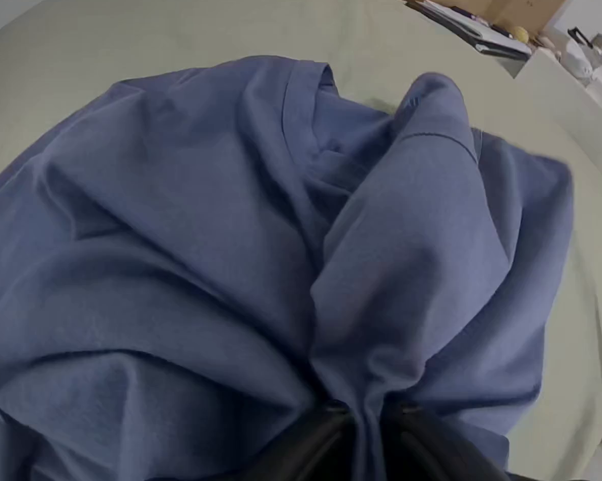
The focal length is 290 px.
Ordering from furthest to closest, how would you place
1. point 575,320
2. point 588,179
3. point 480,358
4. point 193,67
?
point 588,179
point 193,67
point 575,320
point 480,358

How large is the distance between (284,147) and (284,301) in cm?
7.1

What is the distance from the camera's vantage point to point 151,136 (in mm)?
133

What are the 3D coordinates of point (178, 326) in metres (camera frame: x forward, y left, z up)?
(0.094, 0.044, -0.029)

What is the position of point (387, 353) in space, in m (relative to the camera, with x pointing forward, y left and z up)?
(0.083, -0.026, -0.036)

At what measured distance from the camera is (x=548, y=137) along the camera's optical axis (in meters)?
0.214

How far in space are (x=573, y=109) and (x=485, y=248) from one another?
35.3cm

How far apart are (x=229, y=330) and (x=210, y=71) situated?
15.0 cm

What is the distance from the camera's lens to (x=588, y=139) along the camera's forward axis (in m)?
0.228

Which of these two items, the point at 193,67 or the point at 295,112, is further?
the point at 193,67

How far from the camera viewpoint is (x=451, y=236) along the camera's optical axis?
0.088 metres

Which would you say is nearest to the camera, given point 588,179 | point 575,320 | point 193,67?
point 575,320

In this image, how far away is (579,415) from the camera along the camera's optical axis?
0.289ft

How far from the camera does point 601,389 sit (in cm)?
9.5

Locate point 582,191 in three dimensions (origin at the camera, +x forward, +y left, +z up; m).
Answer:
(0.183, -0.265, 0.057)

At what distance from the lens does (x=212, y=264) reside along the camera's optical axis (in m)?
0.103

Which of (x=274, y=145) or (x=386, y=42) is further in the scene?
(x=386, y=42)

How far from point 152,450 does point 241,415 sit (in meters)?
0.037

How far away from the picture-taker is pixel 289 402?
0.085 meters

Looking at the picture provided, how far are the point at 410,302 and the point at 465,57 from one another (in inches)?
13.16

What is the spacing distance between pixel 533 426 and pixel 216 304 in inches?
6.16

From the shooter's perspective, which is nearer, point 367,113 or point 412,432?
point 412,432

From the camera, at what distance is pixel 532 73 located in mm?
255
